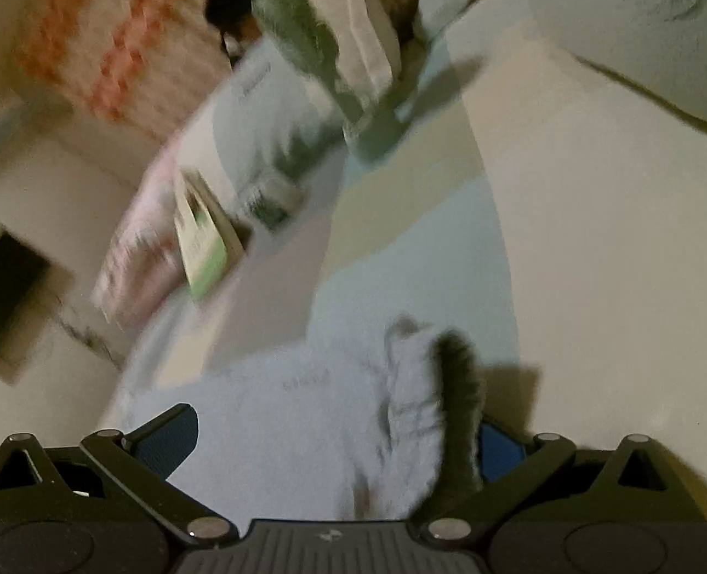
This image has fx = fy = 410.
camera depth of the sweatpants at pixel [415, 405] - 0.130m
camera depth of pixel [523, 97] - 0.244m
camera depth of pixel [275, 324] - 0.373m
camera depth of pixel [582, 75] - 0.201m
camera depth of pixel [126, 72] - 2.101m
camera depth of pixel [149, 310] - 1.348m
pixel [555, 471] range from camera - 0.071m
